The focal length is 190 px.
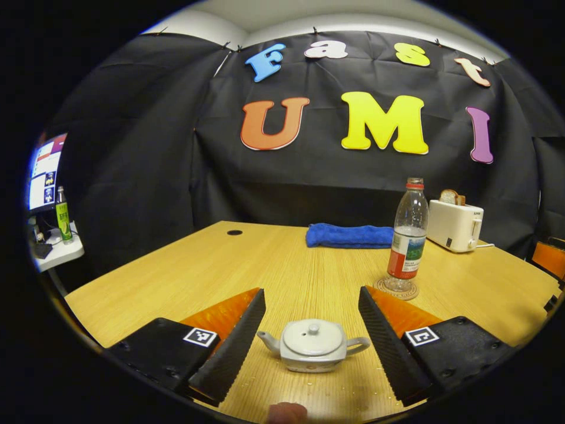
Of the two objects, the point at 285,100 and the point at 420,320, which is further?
the point at 285,100

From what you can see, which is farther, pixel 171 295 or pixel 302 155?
pixel 302 155

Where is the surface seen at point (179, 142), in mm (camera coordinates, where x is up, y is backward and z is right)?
(392, -794, -541)

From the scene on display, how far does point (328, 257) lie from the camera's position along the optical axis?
1.505 feet

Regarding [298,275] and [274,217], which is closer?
[298,275]

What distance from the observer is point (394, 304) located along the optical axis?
94 millimetres

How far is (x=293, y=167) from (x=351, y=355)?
705mm

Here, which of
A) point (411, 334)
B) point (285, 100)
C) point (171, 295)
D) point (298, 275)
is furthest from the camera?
point (285, 100)

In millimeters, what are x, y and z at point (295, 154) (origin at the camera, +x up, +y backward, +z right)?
(263, -726, 47)

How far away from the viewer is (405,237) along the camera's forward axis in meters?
0.26

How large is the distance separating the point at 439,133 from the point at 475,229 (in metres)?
0.47

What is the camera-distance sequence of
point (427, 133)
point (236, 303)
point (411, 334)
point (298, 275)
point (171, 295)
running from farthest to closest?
1. point (427, 133)
2. point (298, 275)
3. point (171, 295)
4. point (236, 303)
5. point (411, 334)

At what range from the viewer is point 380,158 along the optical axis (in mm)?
614

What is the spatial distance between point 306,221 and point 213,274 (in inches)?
18.22

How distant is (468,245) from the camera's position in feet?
1.13

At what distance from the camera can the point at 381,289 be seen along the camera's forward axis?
28.0cm

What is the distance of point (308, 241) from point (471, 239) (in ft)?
1.71

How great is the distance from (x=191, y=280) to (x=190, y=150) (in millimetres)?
794

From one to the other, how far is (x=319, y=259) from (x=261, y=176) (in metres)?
0.49

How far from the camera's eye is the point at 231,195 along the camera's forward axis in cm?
84.5

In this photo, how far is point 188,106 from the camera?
0.77 meters

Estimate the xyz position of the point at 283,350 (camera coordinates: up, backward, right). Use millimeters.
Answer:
(-130, -117, -6)

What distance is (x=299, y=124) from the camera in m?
0.72
